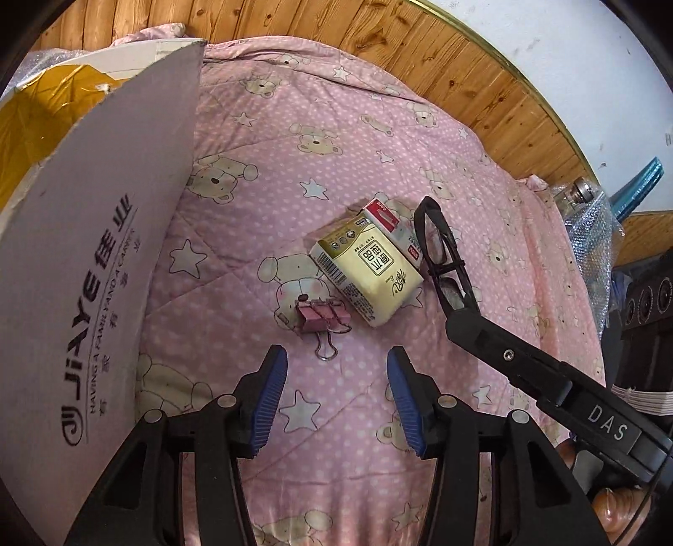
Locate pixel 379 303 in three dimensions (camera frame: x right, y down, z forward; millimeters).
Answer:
(30, 13, 176)

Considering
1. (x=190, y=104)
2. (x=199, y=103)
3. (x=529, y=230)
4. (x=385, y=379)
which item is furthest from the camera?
(x=529, y=230)

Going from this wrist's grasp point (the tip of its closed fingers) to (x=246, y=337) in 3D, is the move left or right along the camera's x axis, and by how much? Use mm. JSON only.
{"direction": "left", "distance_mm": 57}

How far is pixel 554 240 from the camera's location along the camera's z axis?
44.7 centimetres

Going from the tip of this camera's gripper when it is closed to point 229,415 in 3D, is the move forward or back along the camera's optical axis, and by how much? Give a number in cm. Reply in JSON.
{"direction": "back", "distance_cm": 6.0}

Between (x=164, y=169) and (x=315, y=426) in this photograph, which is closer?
(x=164, y=169)

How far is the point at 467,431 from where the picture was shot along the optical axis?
0.199ft

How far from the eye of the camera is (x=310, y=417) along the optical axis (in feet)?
0.483

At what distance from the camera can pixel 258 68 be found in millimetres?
265

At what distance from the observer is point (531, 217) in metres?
0.405

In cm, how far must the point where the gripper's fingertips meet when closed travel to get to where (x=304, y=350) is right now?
4.2

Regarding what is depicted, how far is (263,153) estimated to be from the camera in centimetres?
22.5

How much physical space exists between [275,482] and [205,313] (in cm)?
11.6

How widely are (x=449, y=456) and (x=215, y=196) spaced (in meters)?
0.219

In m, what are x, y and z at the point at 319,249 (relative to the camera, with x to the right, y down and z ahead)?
(-0.012, -0.025, 0.182)

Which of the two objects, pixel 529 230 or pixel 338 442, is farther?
pixel 529 230

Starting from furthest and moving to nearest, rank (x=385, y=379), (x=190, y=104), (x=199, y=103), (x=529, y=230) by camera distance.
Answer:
(x=529, y=230)
(x=199, y=103)
(x=385, y=379)
(x=190, y=104)

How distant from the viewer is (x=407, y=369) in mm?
98

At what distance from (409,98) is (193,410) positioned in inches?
20.40

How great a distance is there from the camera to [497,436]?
61mm

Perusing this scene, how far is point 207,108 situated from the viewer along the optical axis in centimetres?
21.4

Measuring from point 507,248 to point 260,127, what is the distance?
0.383 metres

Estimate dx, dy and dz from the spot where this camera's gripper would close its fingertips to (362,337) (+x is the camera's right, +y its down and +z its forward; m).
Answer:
(0.019, 0.004, 0.055)

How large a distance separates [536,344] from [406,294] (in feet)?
0.861

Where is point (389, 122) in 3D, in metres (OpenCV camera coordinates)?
(0.084, -0.258, 0.345)

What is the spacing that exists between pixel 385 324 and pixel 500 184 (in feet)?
1.510

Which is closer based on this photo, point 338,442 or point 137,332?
point 137,332
